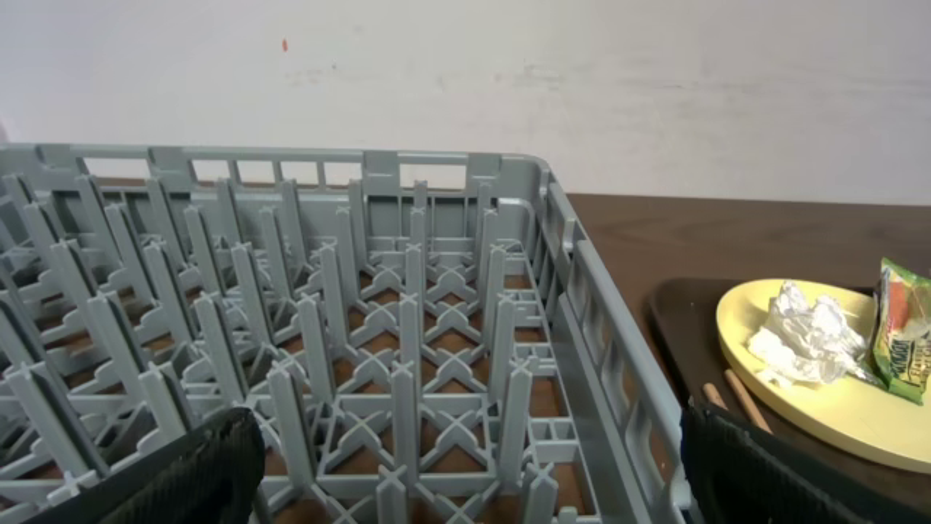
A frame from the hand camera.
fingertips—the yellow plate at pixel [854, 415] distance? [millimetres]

339 millimetres

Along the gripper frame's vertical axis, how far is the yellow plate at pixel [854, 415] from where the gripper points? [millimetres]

154 millimetres down

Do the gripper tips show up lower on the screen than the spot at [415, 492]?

no

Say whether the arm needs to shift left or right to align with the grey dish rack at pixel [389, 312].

left

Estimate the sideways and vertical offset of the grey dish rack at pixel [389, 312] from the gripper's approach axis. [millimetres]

61 millimetres left and 120 millimetres down

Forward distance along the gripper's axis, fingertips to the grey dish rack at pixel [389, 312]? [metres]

0.236 metres

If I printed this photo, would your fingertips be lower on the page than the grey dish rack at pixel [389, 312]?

yes

